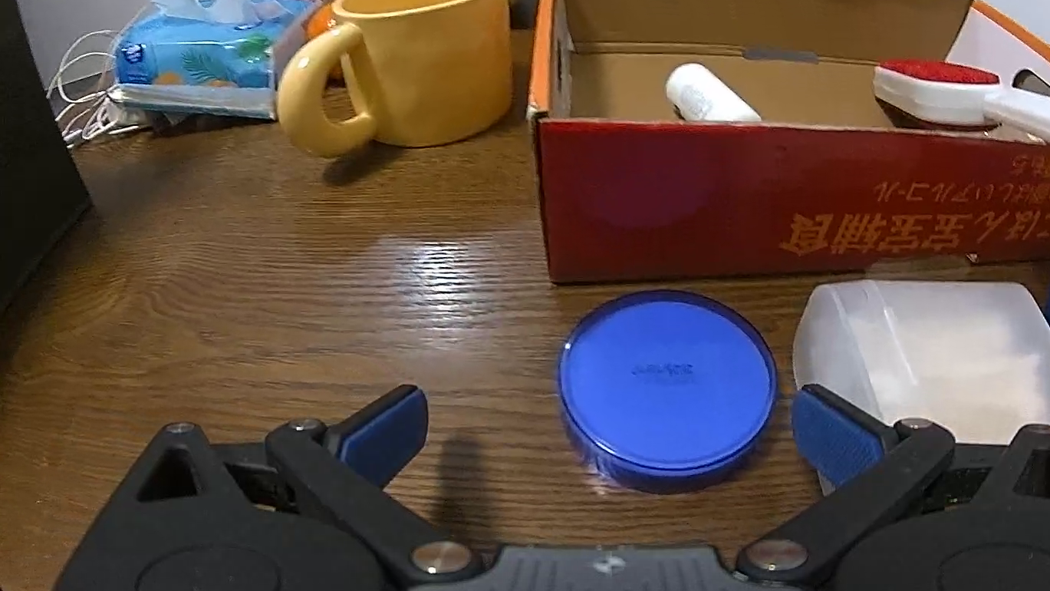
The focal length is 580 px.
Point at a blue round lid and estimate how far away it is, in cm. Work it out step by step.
Location: (664, 390)
Edges: (557, 387), (777, 387)
Size in the image = 777 − 557 = 220 px
Actual size ≈ 6.6 cm
Depth = focal length × actual size / size in the image = 580 × 6.6 / 220 = 17.4 cm
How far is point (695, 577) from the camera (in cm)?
5.6
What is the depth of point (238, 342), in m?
0.19
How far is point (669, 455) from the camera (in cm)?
14.9
